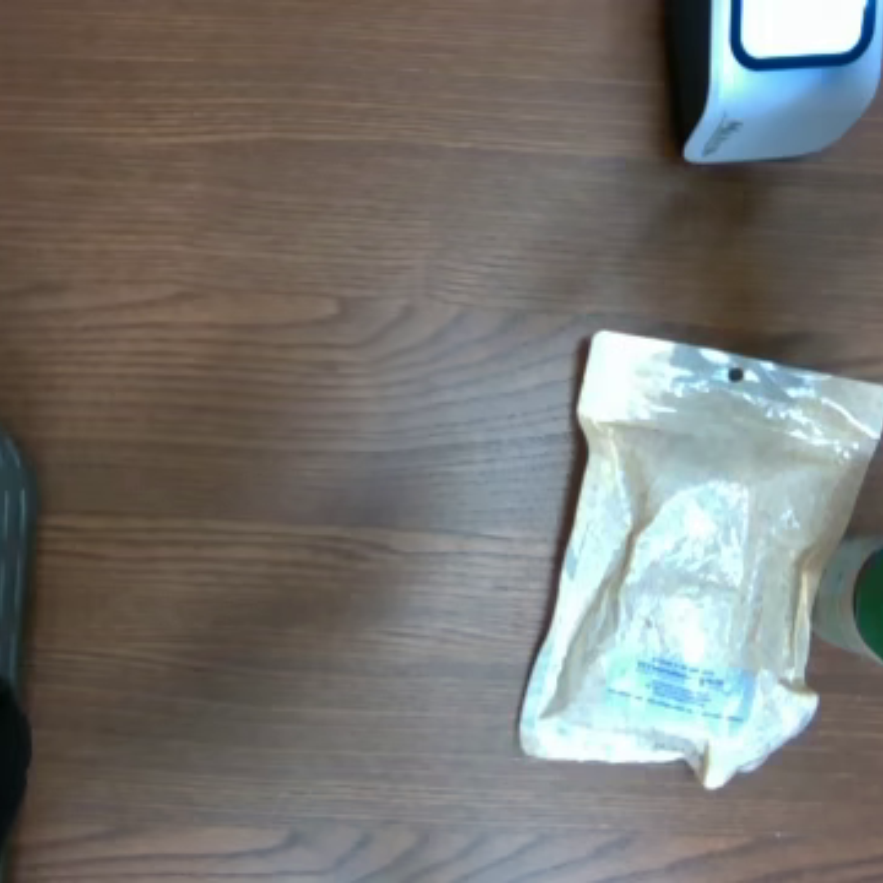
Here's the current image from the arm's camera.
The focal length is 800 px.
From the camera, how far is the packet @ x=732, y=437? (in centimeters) It's roughly 41.9 centimeters from the lens.
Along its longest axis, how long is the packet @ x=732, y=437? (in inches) Around 8.5 inches, longest side.
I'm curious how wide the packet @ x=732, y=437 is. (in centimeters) Looks like 13.1 centimeters.
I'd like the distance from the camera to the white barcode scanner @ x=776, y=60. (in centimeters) The depth is 38.4 centimeters.
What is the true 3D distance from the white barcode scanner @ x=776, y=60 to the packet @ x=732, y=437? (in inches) Close to 7.4 inches.
